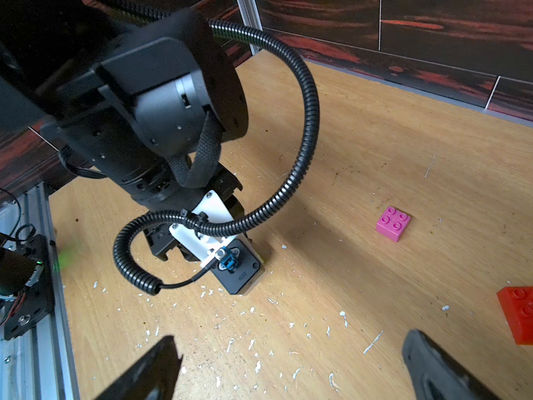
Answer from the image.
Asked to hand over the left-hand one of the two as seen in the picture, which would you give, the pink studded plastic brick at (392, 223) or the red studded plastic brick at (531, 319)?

the pink studded plastic brick

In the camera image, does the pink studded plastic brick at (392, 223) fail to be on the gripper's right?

no

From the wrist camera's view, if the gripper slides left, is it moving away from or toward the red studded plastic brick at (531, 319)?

away from

